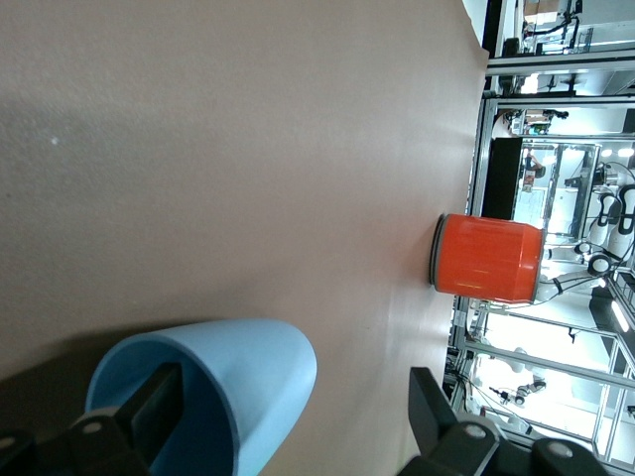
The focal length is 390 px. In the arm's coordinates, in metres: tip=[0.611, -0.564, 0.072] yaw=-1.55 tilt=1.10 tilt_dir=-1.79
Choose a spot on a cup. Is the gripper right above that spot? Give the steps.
Cup: at (248, 382)
Spot straight below the gripper: (272, 379)
Offset right in the picture ≈ -0.015 m
Offset up in the picture ≈ 0.008 m
Picture right, in the arm's axes = (cos(yaw), sin(yaw)) = (cos(-1.55), sin(-1.55)) = (0.021, -1.000)
Picture up, in the arm's axes = (-sin(yaw), cos(yaw)) = (1.000, 0.021)
Move = offset right × picture right + offset up × picture up = -0.015 × (0.021, -1.000) + 0.008 × (1.000, 0.021) = (0.008, 0.015) m
Target = tip + move = (0.611, -0.564) + (0.008, 0.015) = (0.619, -0.549) m
Distance to move = √(0.008² + 0.015²) = 0.017 m
Lined up (within 0.02 m)? 0.017 < 0.02, so yes
